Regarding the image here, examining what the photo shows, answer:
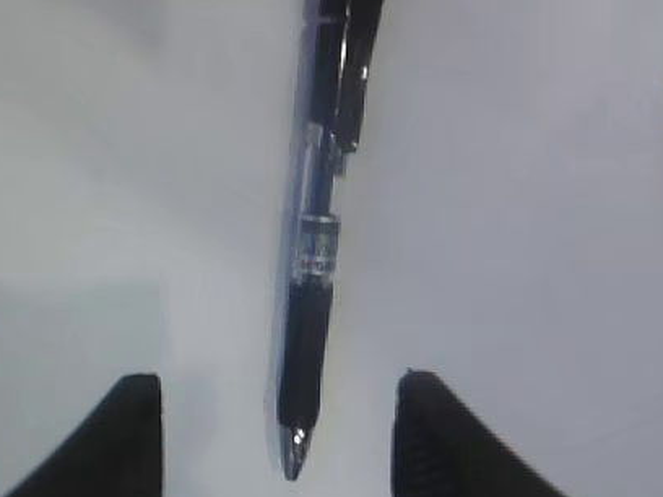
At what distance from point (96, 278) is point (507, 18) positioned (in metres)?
0.128

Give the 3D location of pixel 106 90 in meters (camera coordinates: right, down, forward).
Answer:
(-0.059, -0.042, 0.205)

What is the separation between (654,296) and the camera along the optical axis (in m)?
0.225

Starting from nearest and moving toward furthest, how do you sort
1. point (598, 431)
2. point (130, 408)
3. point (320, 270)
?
point (130, 408), point (320, 270), point (598, 431)

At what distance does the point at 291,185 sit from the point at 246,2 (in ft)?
0.161

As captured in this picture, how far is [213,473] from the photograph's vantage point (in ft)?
0.731

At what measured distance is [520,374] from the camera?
22.6 cm

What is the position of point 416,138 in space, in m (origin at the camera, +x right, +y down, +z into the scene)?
(0.022, -0.029, 0.213)

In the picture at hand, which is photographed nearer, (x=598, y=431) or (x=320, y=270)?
(x=320, y=270)

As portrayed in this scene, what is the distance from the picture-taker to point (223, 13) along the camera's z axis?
0.204m

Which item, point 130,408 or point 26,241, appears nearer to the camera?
point 130,408

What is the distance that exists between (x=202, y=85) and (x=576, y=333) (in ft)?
0.397

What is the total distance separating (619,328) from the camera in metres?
0.226

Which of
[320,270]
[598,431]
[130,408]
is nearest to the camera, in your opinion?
[130,408]

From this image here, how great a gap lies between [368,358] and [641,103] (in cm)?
9.8

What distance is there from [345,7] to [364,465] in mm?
123

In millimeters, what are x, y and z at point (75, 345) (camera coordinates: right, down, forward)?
(-70, 26, 214)

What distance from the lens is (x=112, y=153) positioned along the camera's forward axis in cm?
20.7

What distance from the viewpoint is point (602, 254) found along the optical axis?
22.2 centimetres

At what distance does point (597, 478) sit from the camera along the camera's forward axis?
232 millimetres

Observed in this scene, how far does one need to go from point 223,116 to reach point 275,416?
8.3cm

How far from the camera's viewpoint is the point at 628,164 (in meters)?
0.219
